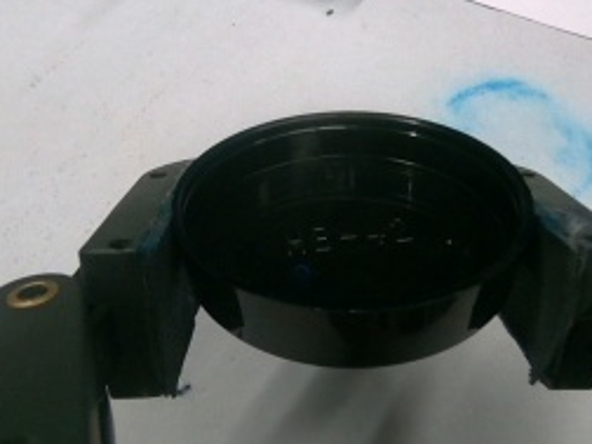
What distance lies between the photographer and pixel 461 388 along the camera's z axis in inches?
4.61

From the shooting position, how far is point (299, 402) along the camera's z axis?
12.0cm

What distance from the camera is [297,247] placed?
92 millimetres

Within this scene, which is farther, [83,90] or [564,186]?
[83,90]

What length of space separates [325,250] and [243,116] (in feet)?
0.29

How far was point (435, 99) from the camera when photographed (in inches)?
6.28

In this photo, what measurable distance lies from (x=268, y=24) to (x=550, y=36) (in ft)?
0.32

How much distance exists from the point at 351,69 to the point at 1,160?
120 mm

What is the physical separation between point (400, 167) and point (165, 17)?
0.14 metres

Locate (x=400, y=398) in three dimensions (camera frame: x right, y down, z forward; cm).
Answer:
(2.5, 4.1, 11.8)

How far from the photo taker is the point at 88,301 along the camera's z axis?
6.9cm

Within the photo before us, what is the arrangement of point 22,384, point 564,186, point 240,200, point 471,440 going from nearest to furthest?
point 22,384 < point 240,200 < point 471,440 < point 564,186

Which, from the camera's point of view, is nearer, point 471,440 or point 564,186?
point 471,440

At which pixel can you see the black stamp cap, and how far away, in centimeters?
[353,233], 9.1 centimeters

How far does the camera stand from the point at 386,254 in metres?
0.09

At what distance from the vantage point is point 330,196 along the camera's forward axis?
0.09 meters

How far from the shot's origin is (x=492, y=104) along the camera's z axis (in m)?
0.16

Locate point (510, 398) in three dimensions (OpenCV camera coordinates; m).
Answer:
(0.049, 0.041, 0.114)
